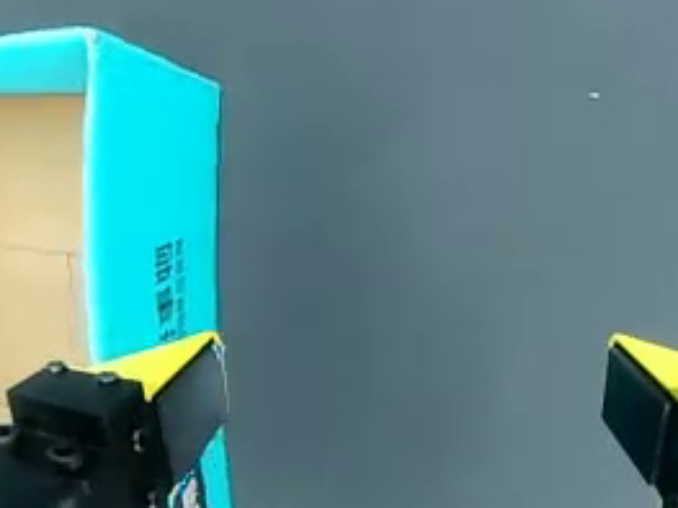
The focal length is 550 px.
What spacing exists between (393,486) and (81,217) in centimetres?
26.6

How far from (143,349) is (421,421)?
0.187 meters

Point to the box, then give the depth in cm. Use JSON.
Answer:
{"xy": [14, 284], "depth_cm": 35.1}

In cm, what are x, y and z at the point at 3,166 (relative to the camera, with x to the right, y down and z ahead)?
(-24.2, -5.0, 33.5)

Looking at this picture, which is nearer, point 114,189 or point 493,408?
point 114,189

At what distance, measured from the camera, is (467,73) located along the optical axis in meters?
0.294

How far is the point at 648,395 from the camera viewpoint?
0.086 metres

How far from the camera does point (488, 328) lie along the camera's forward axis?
0.321 metres

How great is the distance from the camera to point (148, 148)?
226mm

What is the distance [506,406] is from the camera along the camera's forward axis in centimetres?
33.0

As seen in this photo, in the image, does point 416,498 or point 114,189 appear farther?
point 416,498

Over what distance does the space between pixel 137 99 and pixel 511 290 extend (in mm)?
231

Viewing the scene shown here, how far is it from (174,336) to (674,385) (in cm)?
23.2

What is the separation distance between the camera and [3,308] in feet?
1.169

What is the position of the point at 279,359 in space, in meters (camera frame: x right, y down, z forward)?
(-0.038, 0.067, 0.340)

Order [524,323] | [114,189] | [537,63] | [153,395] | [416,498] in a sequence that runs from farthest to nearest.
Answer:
[416,498] → [524,323] → [537,63] → [114,189] → [153,395]

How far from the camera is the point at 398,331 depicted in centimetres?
32.8

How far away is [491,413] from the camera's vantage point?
1.090 feet
